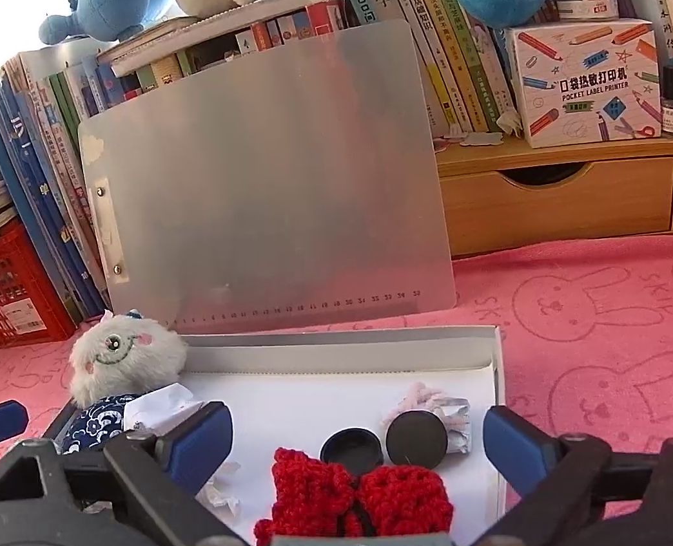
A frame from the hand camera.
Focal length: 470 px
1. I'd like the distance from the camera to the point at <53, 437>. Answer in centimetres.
28.3
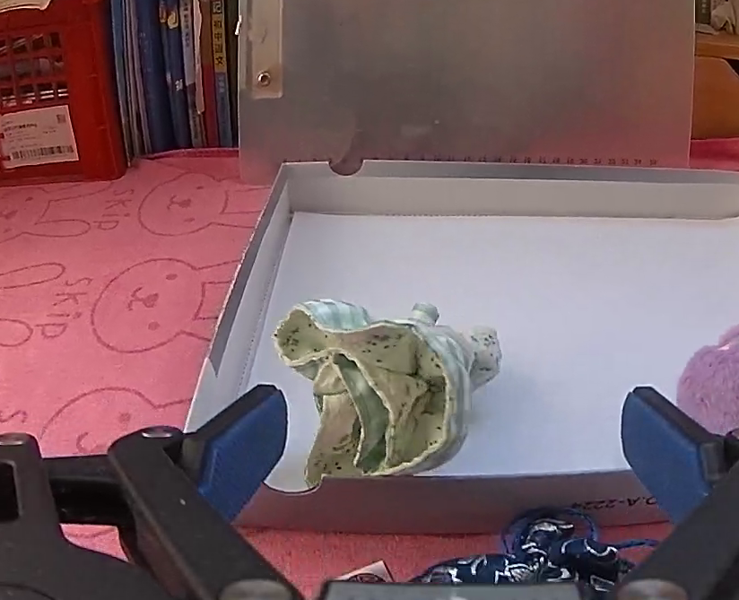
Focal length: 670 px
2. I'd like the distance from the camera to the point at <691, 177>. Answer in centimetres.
37.2
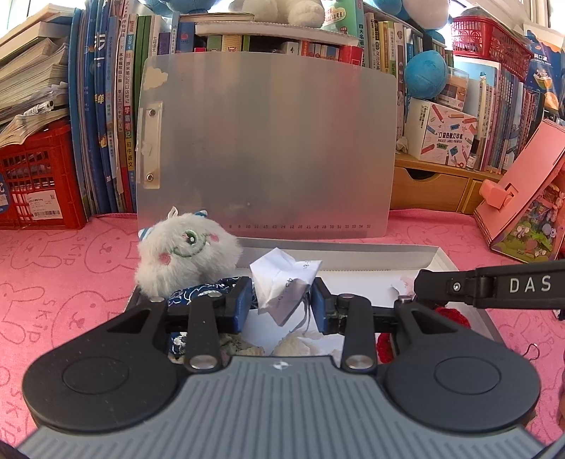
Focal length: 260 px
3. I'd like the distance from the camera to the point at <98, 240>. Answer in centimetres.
26.3
